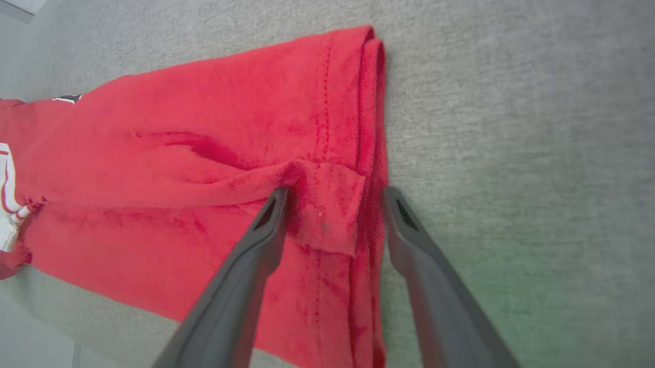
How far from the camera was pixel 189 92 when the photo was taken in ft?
0.445

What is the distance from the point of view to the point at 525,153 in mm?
86

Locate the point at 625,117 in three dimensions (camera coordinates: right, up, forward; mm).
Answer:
(91, 20, 75)

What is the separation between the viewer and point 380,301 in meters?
0.104

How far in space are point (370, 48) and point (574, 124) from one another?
0.074 m

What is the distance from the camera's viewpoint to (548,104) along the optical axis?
3.30 inches

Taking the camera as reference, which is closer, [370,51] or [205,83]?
[370,51]

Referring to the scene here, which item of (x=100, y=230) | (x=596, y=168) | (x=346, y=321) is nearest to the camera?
(x=596, y=168)

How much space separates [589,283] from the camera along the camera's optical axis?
7.7 centimetres

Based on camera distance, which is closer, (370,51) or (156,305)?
(370,51)

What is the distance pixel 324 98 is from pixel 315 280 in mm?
73

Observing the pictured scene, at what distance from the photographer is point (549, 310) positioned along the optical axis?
0.082 meters

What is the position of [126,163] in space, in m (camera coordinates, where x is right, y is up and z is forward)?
(-0.116, 0.012, 0.151)

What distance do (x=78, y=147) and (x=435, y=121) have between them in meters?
0.222

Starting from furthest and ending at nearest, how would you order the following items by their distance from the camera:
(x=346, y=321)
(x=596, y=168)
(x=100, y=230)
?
(x=100, y=230) → (x=346, y=321) → (x=596, y=168)

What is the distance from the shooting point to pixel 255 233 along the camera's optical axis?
0.084m

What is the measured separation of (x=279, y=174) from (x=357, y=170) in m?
0.032

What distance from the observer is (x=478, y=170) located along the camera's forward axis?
0.301 ft

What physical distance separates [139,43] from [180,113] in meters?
0.100

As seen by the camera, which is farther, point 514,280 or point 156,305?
point 156,305

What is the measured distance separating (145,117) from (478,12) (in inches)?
6.53

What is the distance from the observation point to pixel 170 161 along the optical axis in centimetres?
13.5

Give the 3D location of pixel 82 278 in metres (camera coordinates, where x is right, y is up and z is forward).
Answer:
(-0.182, -0.070, 0.191)
